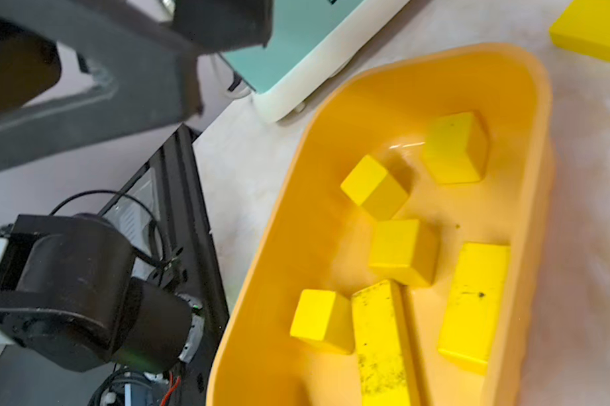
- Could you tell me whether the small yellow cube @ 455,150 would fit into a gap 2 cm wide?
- no
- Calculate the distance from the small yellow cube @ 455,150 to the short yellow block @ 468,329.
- 10.3 cm
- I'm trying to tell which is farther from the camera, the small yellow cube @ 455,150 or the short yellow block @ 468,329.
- the small yellow cube
